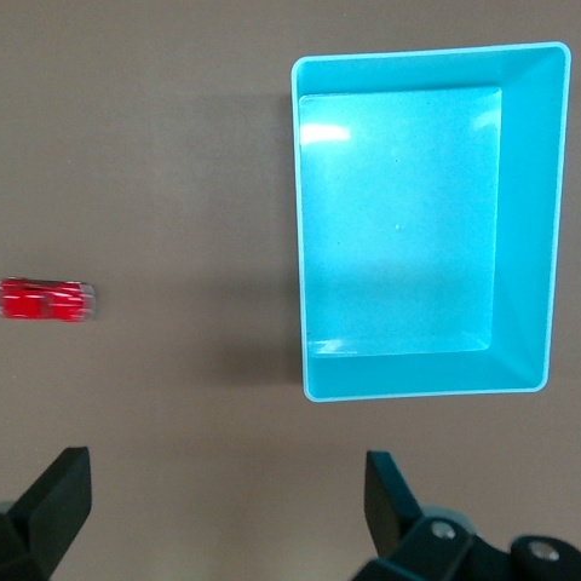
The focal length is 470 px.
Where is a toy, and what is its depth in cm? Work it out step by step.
Location: (40, 300)
Edges: (39, 320), (42, 279)
Size in pixels = sqrt((42 - 39)**2 + (320 - 279)**2) = 41 px
True size ~ 4.8 cm
Distance = focal length * true size / size in pixels = 470 * 4.8 / 41 = 55.0 cm
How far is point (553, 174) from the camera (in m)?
0.426
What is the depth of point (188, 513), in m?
0.601
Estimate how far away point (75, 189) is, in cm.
52.6
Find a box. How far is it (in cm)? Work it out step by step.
Location: (551, 217)
Edges: (430, 51), (444, 395)
Size in pixels = sqrt((444 - 430)**2 + (395 - 51)**2) = 344 px
True size ~ 31.7 cm
Distance = focal length * true size / size in pixels = 470 * 31.7 / 344 = 43.3 cm
